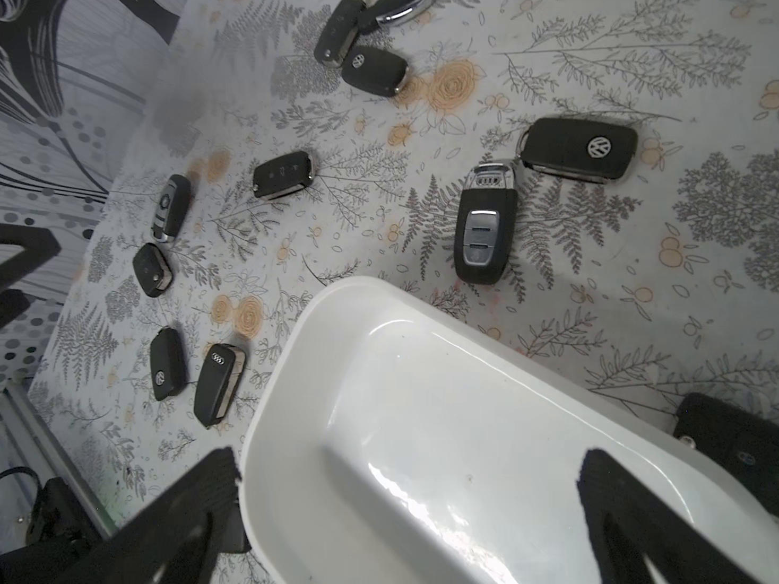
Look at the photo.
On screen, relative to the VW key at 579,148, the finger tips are lower.
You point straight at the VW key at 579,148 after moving 11 cm to the right and 5 cm up.
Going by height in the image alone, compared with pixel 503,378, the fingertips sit lower.
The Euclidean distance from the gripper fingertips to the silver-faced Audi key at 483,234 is 17 cm.
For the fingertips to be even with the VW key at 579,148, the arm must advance 17 cm.
